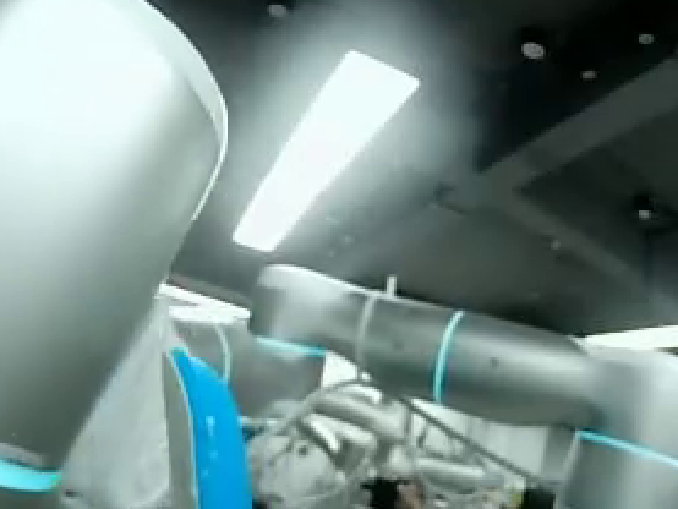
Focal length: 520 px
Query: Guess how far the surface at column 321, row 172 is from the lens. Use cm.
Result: about 246.0 centimeters
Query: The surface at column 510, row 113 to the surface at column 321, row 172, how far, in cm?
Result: about 99.5 centimeters
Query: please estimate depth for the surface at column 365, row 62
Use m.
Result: about 1.770 meters
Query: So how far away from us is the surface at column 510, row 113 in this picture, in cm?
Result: about 243.1 centimeters
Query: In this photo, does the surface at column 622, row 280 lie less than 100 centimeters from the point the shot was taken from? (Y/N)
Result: N
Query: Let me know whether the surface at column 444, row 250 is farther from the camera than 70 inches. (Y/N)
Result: Y
